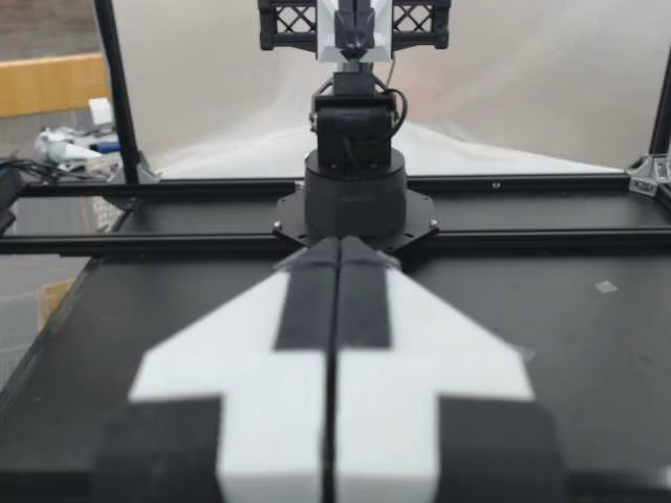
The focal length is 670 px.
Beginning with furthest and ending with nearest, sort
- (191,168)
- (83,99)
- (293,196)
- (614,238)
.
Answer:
(83,99), (191,168), (293,196), (614,238)

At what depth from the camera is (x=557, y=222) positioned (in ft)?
3.00

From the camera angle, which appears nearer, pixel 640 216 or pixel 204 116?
pixel 640 216

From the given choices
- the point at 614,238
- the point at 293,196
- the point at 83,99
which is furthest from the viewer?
the point at 83,99

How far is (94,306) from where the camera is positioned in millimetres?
757

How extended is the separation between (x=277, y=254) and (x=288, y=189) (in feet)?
0.67

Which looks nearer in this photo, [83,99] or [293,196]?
[293,196]

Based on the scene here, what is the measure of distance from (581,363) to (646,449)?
0.12m

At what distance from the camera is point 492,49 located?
1098mm

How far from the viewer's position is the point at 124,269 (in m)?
0.83

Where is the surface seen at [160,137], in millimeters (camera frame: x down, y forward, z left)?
(-207, 1122, 288)

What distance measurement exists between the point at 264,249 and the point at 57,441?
1.227 feet

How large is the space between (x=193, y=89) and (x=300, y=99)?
18.1 centimetres

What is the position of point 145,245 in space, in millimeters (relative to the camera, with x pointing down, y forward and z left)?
(-20, 870, 244)

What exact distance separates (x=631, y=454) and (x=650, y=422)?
0.152 feet

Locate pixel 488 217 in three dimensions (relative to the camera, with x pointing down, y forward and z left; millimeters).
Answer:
(-61, 934, -217)

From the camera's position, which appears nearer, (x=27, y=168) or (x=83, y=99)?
(x=27, y=168)

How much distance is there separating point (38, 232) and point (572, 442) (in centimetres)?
77.0

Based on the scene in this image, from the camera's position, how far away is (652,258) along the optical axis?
81.5 cm

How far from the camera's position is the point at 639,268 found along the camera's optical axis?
79.3 centimetres

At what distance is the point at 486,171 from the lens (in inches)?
43.66

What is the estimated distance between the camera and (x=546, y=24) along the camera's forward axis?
103.6cm

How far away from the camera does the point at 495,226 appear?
2.981 ft
